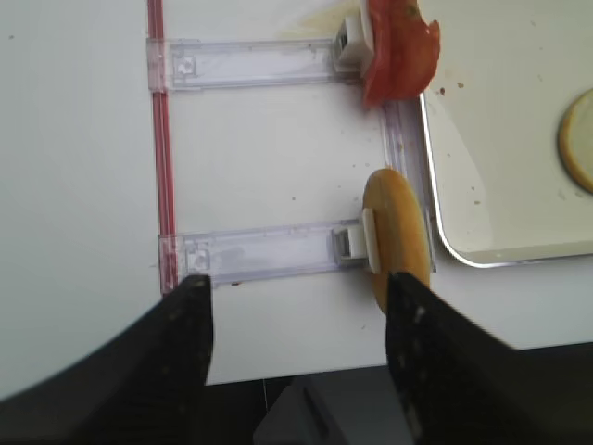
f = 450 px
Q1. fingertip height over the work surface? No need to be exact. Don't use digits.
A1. One hundred ninety-six millimetres

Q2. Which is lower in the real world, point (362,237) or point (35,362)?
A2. Point (35,362)

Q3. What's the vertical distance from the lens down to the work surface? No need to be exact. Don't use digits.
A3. Three hundred twenty millimetres

